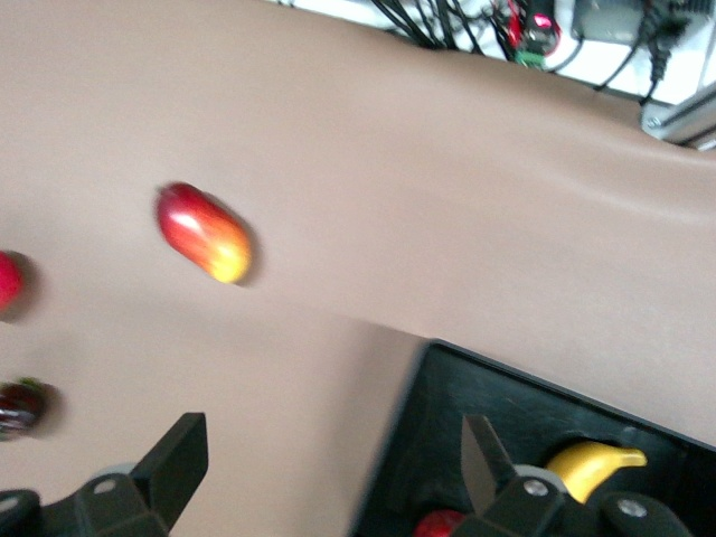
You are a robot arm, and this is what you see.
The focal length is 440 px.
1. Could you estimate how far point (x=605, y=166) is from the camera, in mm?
About 463 mm
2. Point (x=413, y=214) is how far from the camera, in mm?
About 473 mm
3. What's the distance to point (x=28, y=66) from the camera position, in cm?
About 50.4 cm
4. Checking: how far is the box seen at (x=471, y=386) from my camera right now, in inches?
About 18.2 in
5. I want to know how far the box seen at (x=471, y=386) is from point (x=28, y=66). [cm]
About 62.5 cm
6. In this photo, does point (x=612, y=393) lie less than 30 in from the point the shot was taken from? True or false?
True
